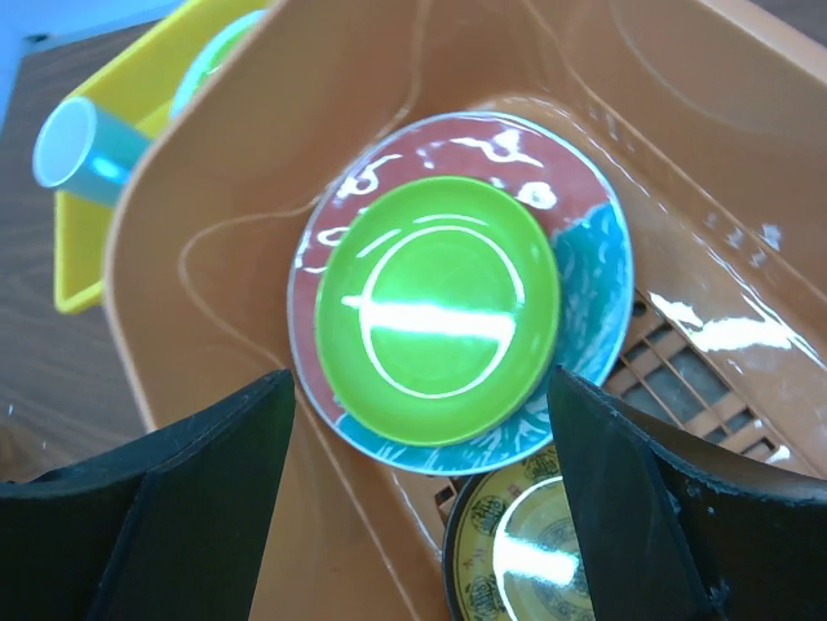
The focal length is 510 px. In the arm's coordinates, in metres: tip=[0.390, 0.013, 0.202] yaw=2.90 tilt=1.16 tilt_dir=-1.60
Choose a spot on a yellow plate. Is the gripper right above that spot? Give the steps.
Yellow plate: at (512, 566)
Where the gripper would land: (528, 404)
Offset right in the image ≈ -0.023 m
Offset up in the image ≈ -0.084 m
Image right, in the arm's axes = (cos(yaw), sin(yaw)) = (cos(2.90), sin(2.90)) = (-0.971, 0.239)
Image up, in the arm's axes = (-sin(yaw), cos(yaw)) = (-0.239, -0.971)
Move = offset right × image right + offset up × image up = -0.023 × (-0.971, 0.239) + (-0.084) × (-0.239, -0.971) = (0.042, 0.076) m
Target = tip + move = (0.390, 0.013) + (0.042, 0.076) = (0.432, 0.089) m
Distance to move = √(0.042² + 0.076²) = 0.087 m
Lined up (within 0.02 m)? 0.087 ≥ 0.02, so no
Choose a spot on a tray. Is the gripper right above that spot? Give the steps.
Tray: at (713, 164)
Where the gripper would land: (528, 404)
Offset right in the image ≈ 0.092 m
Offset up in the image ≈ 0.097 m
Image right, in the arm's axes = (cos(yaw), sin(yaw)) = (cos(2.90), sin(2.90)) = (-0.971, 0.239)
Image up, in the arm's axes = (-sin(yaw), cos(yaw)) = (-0.239, -0.971)
Move = offset right × image right + offset up × image up = 0.092 × (-0.971, 0.239) + 0.097 × (-0.239, -0.971) = (-0.113, -0.072) m
Target = tip + move = (0.390, 0.013) + (-0.113, -0.072) = (0.277, -0.059) m
Distance to move = √((-0.113)² + (-0.072)²) = 0.134 m
Lined up (within 0.02 m)? 0.134 ≥ 0.02, so no
